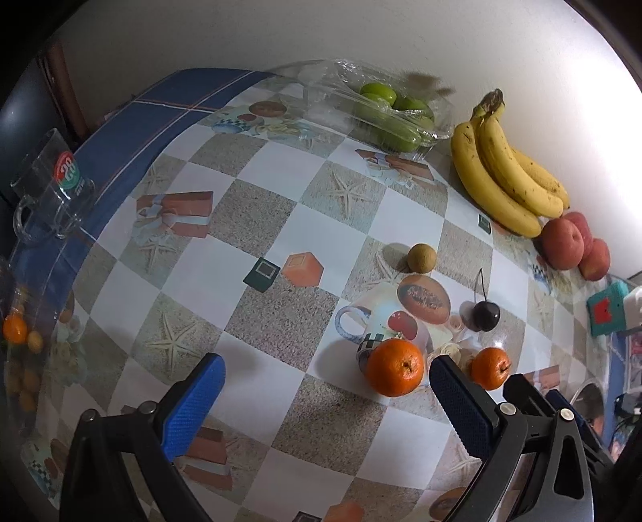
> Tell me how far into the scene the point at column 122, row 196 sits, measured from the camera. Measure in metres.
0.19 metres.
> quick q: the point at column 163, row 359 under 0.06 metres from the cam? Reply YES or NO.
NO
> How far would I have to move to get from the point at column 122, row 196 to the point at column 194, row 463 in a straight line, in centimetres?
approx 27 centimetres
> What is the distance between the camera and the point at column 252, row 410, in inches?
6 inches or so.
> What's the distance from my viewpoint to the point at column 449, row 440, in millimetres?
The camera is 157 millimetres from the point at column 449, row 440.
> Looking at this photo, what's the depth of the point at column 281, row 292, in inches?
7 inches from the camera.
